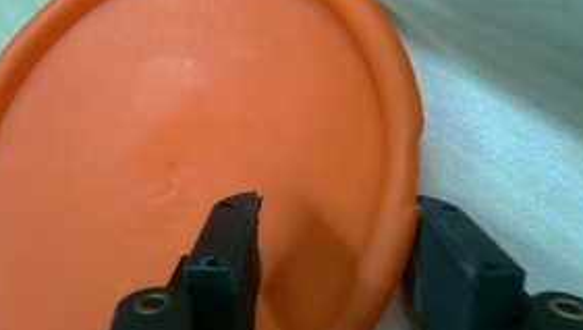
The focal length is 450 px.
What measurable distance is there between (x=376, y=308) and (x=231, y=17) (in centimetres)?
9.6

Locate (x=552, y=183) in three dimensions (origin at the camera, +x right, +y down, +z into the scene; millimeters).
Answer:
(61, 4, 106)

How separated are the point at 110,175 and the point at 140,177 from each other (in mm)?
10

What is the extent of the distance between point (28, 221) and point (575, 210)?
0.504ft

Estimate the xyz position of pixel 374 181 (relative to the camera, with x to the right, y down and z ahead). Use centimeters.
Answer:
(2.0, 0.4, 10.8)

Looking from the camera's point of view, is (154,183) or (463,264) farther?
(154,183)

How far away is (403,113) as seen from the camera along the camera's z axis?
102 millimetres

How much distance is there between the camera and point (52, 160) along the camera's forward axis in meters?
0.146

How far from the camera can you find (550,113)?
11.1 cm

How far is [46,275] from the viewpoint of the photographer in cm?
13.3

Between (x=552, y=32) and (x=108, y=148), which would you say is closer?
(x=552, y=32)

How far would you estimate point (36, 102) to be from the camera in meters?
0.153

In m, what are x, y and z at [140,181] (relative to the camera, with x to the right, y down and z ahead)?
(-0.046, 0.005, 0.138)

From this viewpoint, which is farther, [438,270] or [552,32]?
[552,32]

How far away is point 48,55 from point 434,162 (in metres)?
0.131

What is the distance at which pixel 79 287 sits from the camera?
0.130m

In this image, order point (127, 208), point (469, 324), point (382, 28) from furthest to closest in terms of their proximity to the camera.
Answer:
point (127, 208), point (382, 28), point (469, 324)

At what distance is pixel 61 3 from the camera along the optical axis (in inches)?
5.95

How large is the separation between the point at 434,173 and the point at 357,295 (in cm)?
4.4

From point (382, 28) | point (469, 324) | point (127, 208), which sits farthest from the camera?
point (127, 208)

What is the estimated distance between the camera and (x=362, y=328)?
0.296 ft

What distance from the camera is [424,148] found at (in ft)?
0.390

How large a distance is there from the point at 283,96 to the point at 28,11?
140 mm
